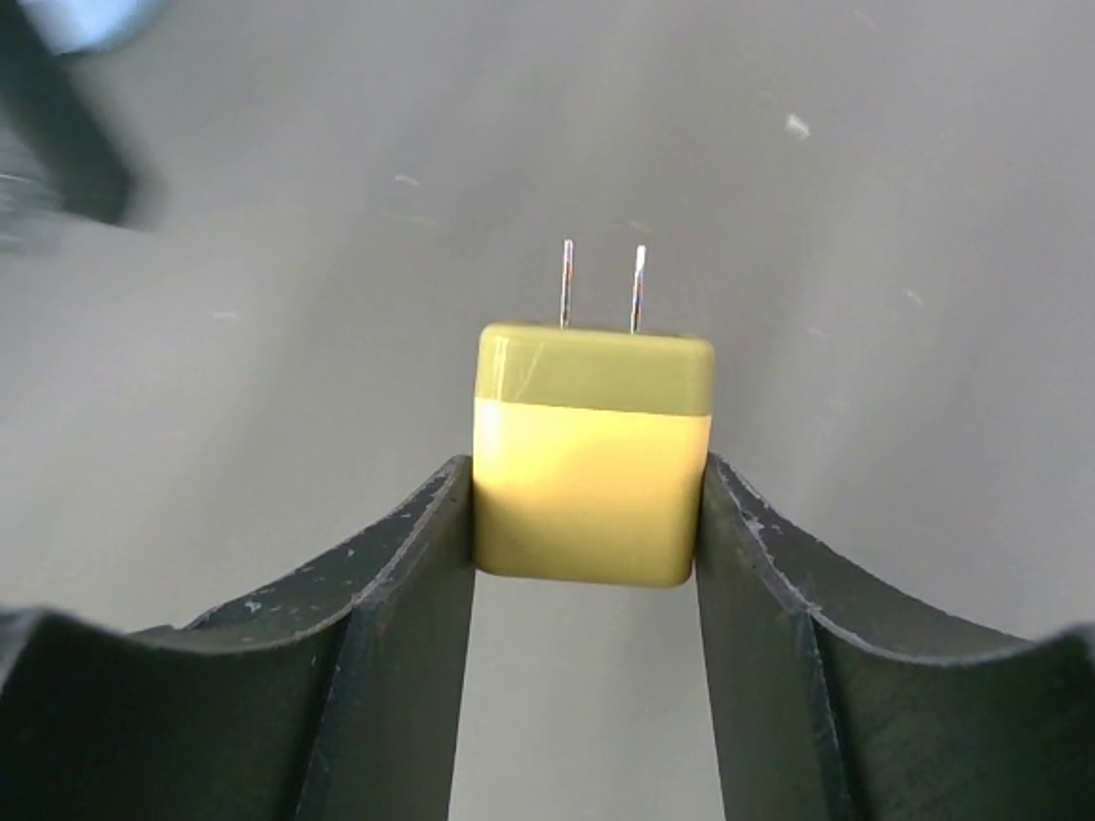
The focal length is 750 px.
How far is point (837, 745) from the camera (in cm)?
6.1
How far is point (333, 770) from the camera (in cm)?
6.4
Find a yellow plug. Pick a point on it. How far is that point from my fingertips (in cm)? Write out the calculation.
Where the fingertips would meet: pixel (589, 472), depth ≈ 14.9 cm
Yellow plug: pixel (590, 417), depth ≈ 12.9 cm
Ahead = object depth - fingertip depth = 12.9 - 14.9 = -2.0 cm
Right of the fingertips ≈ 0.1 cm
Down from the fingertips ≈ -1.2 cm
Total distance = sqrt(ahead^2 + right^2 + down^2) = sqrt((-2.0)^2 + 0.1^2 + (-1.2)^2) = 2.3 cm
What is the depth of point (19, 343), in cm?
33.0
